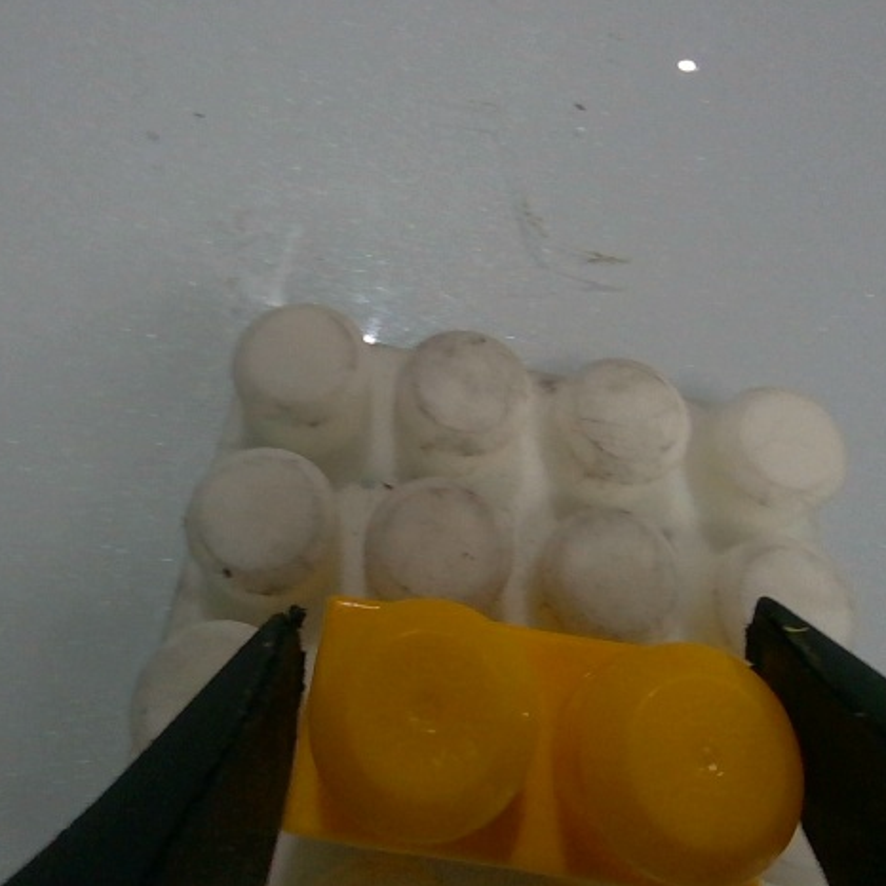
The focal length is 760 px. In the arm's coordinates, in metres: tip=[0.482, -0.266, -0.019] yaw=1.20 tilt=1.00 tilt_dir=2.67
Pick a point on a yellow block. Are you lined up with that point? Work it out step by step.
Yellow block: pixel (540, 738)
Spot straight below the gripper: (432, 675)
Error right in the image: about 0.002 m
Error up in the image: about -0.017 m
Image right, in the arm's axes = (cos(yaw), sin(yaw)) = (cos(1.20), sin(1.20)) = (0.362, 0.932)
Image up, in the arm's axes = (-sin(yaw), cos(yaw)) = (-0.932, 0.362)
Move = error right * image right + error up * image up = 0.002 * (0.362, 0.932) + (-0.017) * (-0.932, 0.362) = (0.017, -0.004) m
New position = tip + move = (0.482, -0.266) + (0.017, -0.004) = (0.499, -0.270) m
Distance to move = sqrt(0.017^2 + (-0.004)^2) = 0.017 m
Lined up (within 0.02 m)? 0.017 < 0.02, so yes
